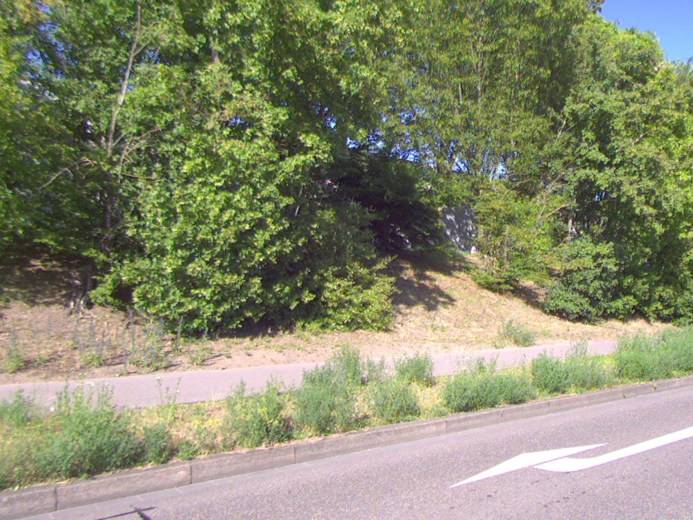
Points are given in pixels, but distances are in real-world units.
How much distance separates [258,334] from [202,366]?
74.5 inches

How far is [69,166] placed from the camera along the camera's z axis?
32.3 feet

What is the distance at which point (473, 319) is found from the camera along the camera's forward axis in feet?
50.5

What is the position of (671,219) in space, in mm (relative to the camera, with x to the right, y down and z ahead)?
(10796, -1300, 19813)

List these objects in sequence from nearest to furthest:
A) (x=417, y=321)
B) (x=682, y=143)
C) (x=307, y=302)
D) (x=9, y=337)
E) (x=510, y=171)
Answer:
(x=9, y=337) < (x=307, y=302) < (x=417, y=321) < (x=682, y=143) < (x=510, y=171)

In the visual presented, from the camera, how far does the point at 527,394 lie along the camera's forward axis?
7.95m

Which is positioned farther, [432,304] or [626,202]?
[626,202]

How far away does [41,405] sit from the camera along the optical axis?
6.31 m

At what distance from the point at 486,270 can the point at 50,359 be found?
1339 cm

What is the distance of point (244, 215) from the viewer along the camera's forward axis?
10394mm

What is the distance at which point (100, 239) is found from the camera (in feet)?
36.0

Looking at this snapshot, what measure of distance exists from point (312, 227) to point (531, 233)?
8286 millimetres

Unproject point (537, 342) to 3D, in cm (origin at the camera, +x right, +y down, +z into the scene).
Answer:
(473, 195, 1481)

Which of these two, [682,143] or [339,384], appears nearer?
[339,384]

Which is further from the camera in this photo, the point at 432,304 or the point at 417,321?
the point at 432,304

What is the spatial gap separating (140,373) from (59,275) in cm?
372

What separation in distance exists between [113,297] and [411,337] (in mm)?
5994

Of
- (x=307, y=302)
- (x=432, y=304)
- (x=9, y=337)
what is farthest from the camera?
(x=432, y=304)

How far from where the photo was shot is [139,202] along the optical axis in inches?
419

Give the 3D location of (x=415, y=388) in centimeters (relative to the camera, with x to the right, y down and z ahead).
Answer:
(93, 165, 806)

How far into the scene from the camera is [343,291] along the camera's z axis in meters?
13.1

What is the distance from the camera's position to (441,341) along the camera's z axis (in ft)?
43.2

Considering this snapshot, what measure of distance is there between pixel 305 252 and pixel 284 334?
2.61m
